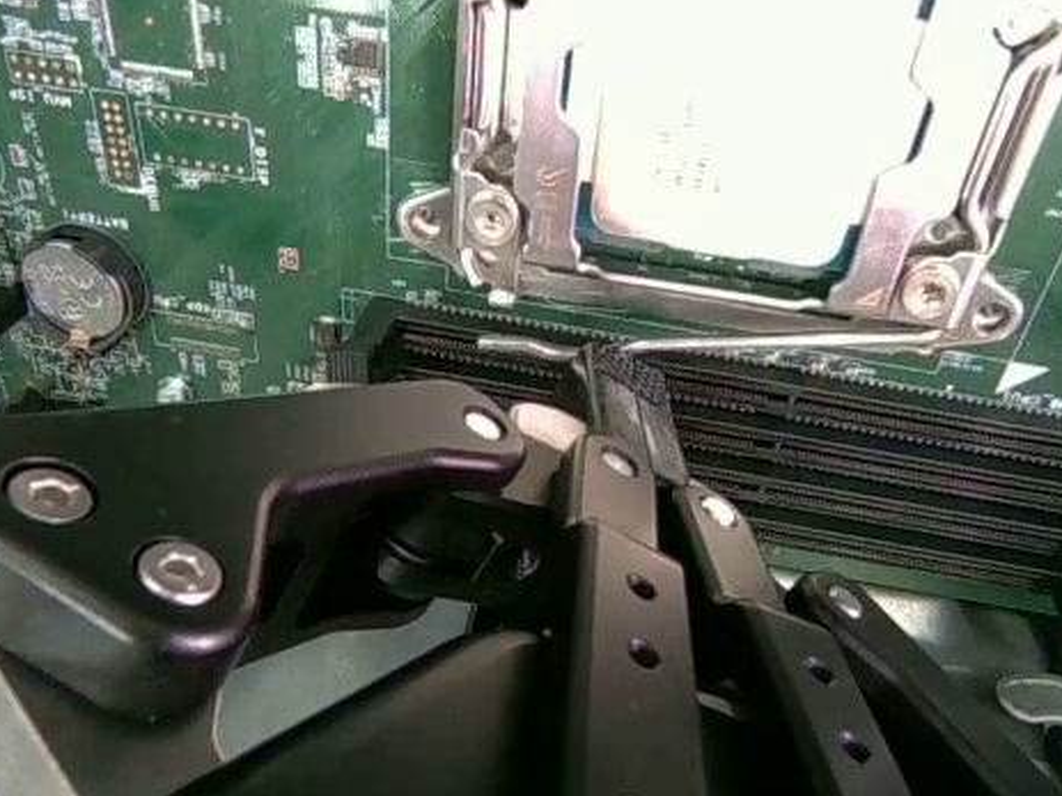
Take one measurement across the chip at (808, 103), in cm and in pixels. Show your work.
Actual size ≈ 4.5 cm
Endpoints: (602, 81), (921, 116)
Size in the image = √((921 − 602)² + (116 − 81)²) = 321 px
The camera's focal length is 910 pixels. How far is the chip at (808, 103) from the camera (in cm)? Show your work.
Depth = focal length × actual size ÷ size in the image = 910 × 4.5 ÷ 321 = 12.8 cm
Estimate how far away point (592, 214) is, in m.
0.141
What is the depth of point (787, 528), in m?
0.178
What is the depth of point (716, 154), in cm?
13.1
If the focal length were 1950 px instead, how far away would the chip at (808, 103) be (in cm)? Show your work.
Depth = focal length × actual size ÷ size in the image = 1950 × 4.5 ÷ 321 = 27.3 cm
